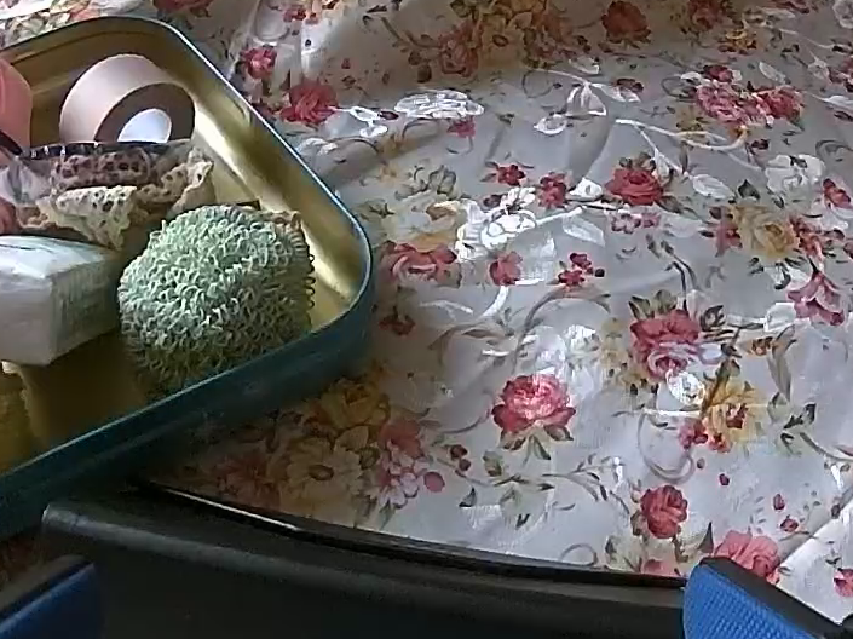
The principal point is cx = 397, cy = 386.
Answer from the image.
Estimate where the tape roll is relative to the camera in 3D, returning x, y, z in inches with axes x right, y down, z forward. (-4.0, -3.5, 12.0)
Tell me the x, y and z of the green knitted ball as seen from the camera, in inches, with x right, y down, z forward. (-2.0, -0.6, 9.8)
